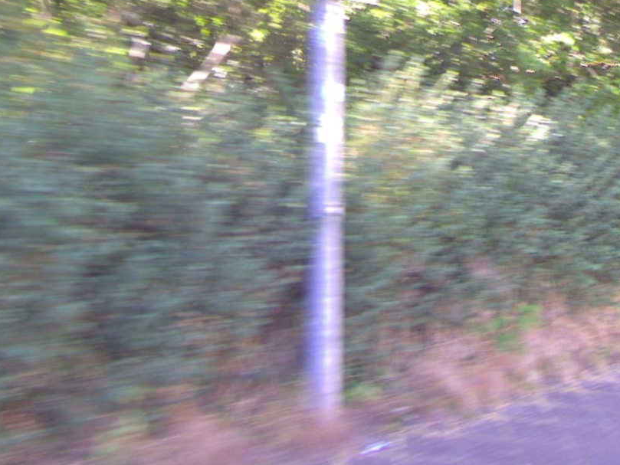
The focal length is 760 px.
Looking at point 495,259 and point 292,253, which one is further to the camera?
point 495,259

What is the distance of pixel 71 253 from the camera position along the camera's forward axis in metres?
3.34

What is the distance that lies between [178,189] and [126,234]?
1.28 ft

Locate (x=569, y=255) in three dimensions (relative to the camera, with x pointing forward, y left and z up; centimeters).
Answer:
(563, -189, -15)

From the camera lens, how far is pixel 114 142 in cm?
377

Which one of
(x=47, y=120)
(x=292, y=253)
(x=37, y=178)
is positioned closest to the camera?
(x=37, y=178)

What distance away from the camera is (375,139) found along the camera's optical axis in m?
4.54

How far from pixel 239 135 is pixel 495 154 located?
1.81 m

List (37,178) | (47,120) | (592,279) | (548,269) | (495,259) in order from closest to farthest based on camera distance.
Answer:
(37,178) < (47,120) < (495,259) < (548,269) < (592,279)

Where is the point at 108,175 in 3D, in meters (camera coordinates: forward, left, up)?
(3.51, 0.94, 0.26)

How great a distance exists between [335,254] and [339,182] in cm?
51

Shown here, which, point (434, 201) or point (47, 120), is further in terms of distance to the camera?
point (434, 201)

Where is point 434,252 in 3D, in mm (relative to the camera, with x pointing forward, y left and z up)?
(5033, -818, -122)

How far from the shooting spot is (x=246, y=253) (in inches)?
168

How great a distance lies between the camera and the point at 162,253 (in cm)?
383

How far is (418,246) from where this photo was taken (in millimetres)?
4885

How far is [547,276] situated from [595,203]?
2.12ft

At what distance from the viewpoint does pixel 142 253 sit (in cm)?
370

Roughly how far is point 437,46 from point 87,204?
4.84m

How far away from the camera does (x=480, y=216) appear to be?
5010mm

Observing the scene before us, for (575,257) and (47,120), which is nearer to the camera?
(47,120)

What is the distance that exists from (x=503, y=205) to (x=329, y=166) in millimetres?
1614

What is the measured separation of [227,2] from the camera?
6322 mm
